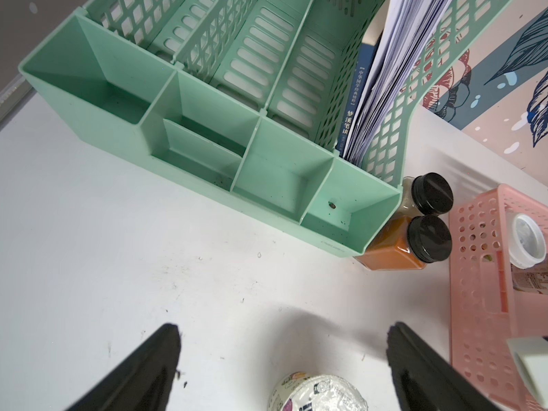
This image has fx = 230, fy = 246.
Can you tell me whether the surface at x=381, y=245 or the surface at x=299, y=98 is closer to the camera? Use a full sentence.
In the comparison between the surface at x=381, y=245 and the surface at x=299, y=98, the closer to the camera is the surface at x=381, y=245.
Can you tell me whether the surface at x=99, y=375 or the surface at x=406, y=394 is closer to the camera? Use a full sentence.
In the comparison between the surface at x=99, y=375 and the surface at x=406, y=394, the closer to the camera is the surface at x=406, y=394.
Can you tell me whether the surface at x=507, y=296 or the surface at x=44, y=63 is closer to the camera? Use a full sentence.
In the comparison between the surface at x=507, y=296 and the surface at x=44, y=63, the closer to the camera is the surface at x=44, y=63.
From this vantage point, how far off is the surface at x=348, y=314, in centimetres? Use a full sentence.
Measured from the camera, the surface at x=348, y=314 is 28.1 cm away.
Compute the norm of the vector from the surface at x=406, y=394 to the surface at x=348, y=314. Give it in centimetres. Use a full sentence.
The actual distance between the surface at x=406, y=394 and the surface at x=348, y=314 is close to 21.1 cm.
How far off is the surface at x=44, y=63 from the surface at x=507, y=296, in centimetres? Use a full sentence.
The estimated distance from the surface at x=44, y=63 to the surface at x=507, y=296 is 49.1 cm.
